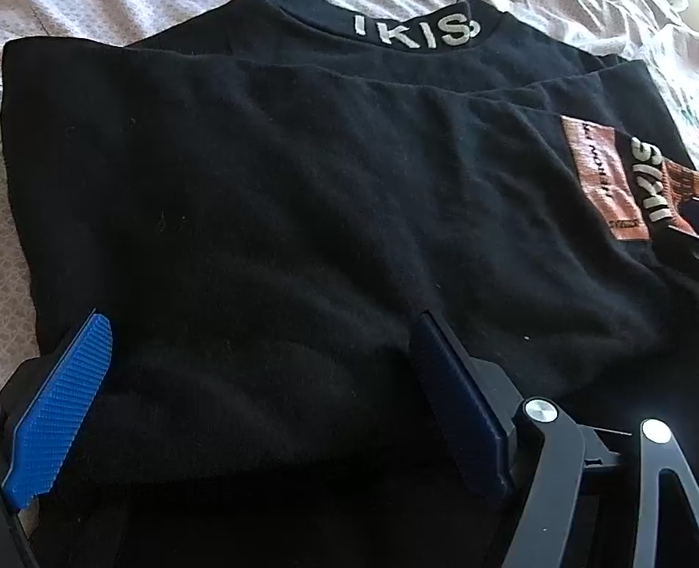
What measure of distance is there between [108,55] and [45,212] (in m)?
0.06

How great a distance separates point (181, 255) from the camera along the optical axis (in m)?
0.11

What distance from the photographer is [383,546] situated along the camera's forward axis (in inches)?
4.35

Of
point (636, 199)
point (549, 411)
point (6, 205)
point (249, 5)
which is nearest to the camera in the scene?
point (549, 411)

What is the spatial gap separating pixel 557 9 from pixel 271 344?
1.209 ft

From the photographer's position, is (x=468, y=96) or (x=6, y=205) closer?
(x=6, y=205)

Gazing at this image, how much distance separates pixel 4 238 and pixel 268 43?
5.37 inches

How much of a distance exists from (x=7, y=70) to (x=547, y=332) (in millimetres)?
210

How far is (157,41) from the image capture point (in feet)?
0.53

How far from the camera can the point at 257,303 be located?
0.375 feet

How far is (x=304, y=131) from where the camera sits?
144mm

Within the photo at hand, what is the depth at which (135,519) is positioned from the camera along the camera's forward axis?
9.6 centimetres

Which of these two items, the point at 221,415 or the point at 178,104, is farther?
the point at 178,104

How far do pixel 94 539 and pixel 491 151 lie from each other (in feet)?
0.62

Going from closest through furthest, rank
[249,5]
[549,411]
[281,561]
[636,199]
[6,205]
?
1. [549,411]
2. [281,561]
3. [6,205]
4. [249,5]
5. [636,199]

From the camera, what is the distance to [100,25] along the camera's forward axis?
0.553ft

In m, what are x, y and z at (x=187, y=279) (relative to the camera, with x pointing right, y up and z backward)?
(-0.042, 0.000, -0.112)

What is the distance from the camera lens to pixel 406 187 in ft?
0.49

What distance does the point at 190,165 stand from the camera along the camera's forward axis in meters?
0.12

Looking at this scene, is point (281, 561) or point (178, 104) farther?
point (178, 104)

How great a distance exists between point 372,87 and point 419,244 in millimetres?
72

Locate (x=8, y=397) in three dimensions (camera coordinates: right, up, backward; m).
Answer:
(-0.064, -0.026, -0.068)

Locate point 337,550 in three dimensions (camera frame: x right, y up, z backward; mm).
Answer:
(1, -73, -108)
